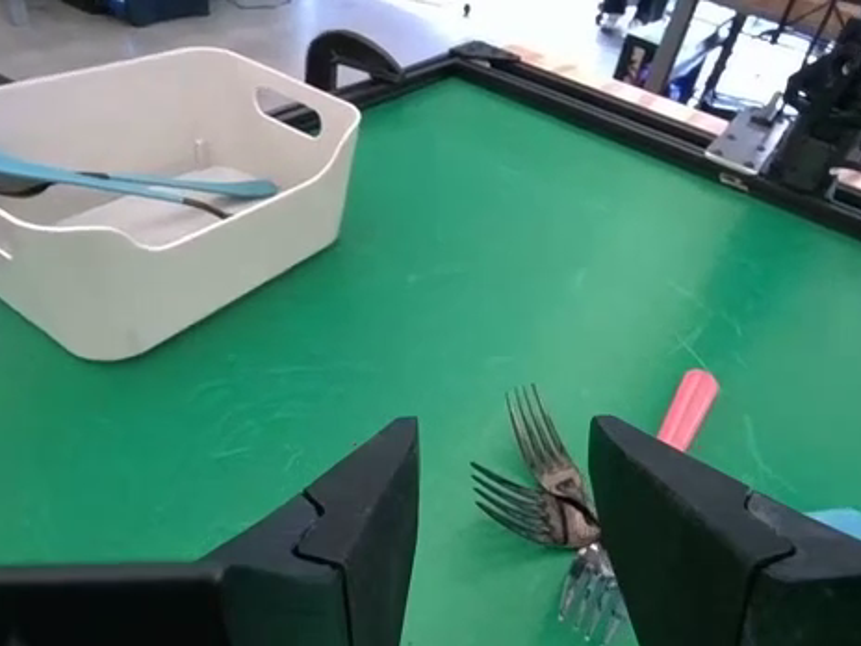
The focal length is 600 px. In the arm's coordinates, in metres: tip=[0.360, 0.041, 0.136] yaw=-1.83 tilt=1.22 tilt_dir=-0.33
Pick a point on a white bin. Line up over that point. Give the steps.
White bin: pixel (114, 268)
Where the gripper would land: below the image
Gap right in the image ≈ -0.141 m
Gap up in the image ≈ 0.142 m
Image right, in the arm's axes = (cos(yaw), sin(yaw)) = (cos(-1.83), sin(-1.83)) = (-0.256, -0.967)
Image up, in the arm's axes = (-sin(yaw), cos(yaw)) = (0.967, -0.256)
Move = gap right × image right + gap up × image up = -0.141 × (-0.256, -0.967) + 0.142 × (0.967, -0.256) = (0.173, 0.100) m
Goal = tip + move = (0.360, 0.041) + (0.173, 0.100) = (0.533, 0.141) m
Distance to move = √(0.173² + 0.100²) = 0.200 m
Lined up before the move (within 0.02 m)? 0.200 ≥ 0.02, so no
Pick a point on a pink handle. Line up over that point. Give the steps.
Pink handle: pixel (694, 398)
Where the gripper would land: below the image
Gap right in the image ≈ 0.147 m
Gap up in the image ≈ 0.156 m
Image right, in the arm's axes = (cos(yaw), sin(yaw)) = (cos(-1.83), sin(-1.83)) = (-0.256, -0.967)
Image up, in the arm's axes = (-sin(yaw), cos(yaw)) = (0.967, -0.256)
Move = gap right × image right + gap up × image up = 0.147 × (-0.256, -0.967) + 0.156 × (0.967, -0.256) = (0.113, -0.182) m
Goal = tip + move = (0.360, 0.041) + (0.113, -0.182) = (0.473, -0.141) m
Distance to move = √(0.113² + (-0.182)²) = 0.214 m
Lined up before the move (within 0.02 m)? 0.214 ≥ 0.02, so no
